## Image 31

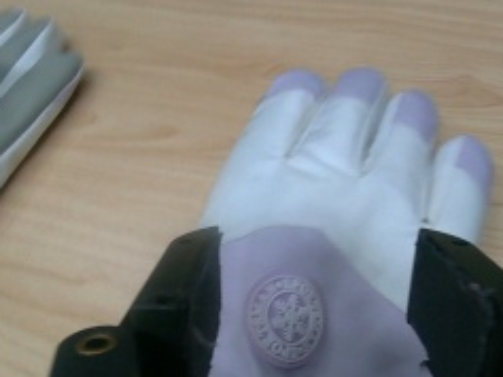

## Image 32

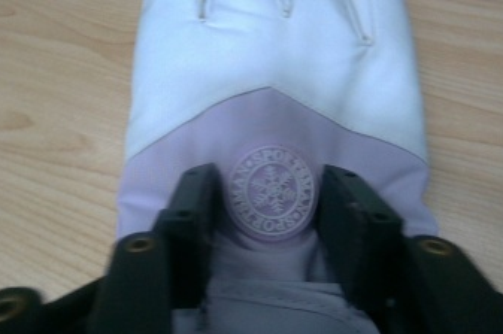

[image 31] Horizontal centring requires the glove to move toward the left.
